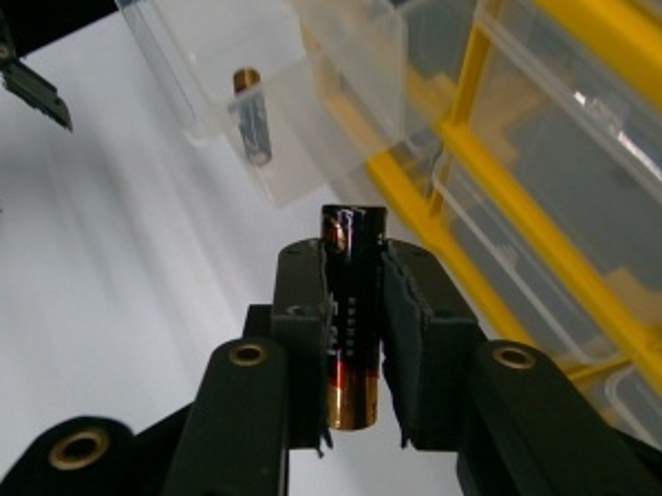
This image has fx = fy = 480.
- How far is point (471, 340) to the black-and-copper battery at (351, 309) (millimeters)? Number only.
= 31
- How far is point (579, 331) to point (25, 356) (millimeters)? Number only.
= 344
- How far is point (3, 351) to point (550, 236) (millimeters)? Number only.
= 357
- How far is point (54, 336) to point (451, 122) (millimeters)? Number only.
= 300
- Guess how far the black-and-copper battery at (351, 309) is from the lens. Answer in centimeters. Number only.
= 9.9
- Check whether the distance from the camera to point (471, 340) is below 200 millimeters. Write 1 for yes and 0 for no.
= 1
